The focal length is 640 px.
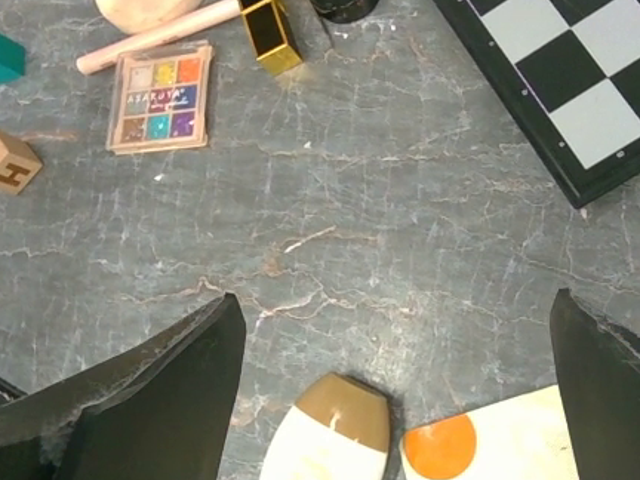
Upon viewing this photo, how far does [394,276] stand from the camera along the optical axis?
355 mm

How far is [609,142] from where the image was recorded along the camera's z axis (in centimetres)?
30.4

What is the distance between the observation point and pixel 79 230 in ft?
1.478

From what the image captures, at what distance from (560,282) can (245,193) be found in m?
0.197

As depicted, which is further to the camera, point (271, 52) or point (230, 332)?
point (271, 52)

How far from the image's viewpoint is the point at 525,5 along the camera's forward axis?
1.108ft

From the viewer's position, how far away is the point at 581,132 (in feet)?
1.020

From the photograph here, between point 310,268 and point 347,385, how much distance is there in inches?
3.01

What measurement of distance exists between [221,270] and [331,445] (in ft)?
0.431

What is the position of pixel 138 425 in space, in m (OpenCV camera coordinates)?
(-0.025, 0.026, 0.094)

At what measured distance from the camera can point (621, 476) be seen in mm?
98

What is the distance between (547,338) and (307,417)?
12.9 cm

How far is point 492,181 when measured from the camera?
0.345m

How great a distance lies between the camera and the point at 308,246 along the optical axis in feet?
1.248

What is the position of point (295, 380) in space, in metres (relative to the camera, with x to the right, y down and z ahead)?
(-0.012, 0.079, 0.365)

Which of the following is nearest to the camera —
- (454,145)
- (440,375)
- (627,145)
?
(627,145)

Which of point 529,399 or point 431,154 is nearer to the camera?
point 529,399

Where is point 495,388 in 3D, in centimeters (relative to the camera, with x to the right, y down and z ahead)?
(9.0, 7.6, 32.0)

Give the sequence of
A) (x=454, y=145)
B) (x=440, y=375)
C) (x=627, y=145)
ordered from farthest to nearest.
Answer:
(x=454, y=145), (x=440, y=375), (x=627, y=145)

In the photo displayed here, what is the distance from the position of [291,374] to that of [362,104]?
0.164 metres

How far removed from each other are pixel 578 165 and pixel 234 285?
0.209 metres

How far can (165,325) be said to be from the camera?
40.7cm
